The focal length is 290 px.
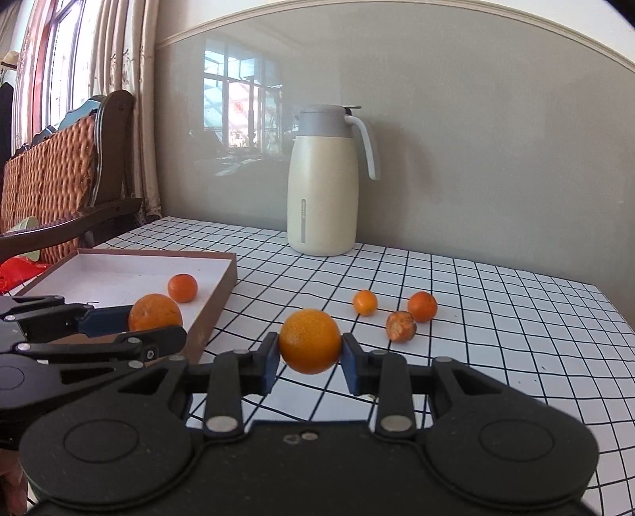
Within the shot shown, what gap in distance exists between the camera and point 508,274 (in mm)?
494

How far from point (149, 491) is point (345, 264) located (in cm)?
49.8

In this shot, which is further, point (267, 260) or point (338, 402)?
point (267, 260)

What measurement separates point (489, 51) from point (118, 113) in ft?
3.102

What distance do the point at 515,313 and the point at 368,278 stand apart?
9.82 inches

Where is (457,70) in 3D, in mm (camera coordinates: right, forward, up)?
(293, 435, 397)

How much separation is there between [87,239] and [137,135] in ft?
1.114

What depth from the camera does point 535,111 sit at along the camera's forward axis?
40.0 centimetres

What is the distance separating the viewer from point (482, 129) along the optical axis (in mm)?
466

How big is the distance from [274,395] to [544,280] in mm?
568

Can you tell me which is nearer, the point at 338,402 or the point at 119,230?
the point at 338,402

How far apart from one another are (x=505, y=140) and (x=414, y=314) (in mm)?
418

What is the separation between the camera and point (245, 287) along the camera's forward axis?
0.438 m

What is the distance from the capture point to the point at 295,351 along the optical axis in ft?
0.412

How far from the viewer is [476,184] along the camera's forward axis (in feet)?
1.679

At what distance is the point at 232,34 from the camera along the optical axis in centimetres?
55.7

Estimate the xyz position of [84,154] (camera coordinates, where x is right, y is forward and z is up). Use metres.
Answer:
(-0.663, 0.633, 0.339)

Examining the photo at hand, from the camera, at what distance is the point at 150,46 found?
592 millimetres

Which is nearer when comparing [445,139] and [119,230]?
[445,139]

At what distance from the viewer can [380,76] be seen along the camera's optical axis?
0.500 m

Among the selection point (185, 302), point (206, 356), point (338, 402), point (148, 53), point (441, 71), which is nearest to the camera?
point (338, 402)

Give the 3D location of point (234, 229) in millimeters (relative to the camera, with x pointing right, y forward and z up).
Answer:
(-181, 688, 97)

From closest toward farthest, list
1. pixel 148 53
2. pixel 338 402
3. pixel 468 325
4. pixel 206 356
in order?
pixel 338 402, pixel 206 356, pixel 468 325, pixel 148 53
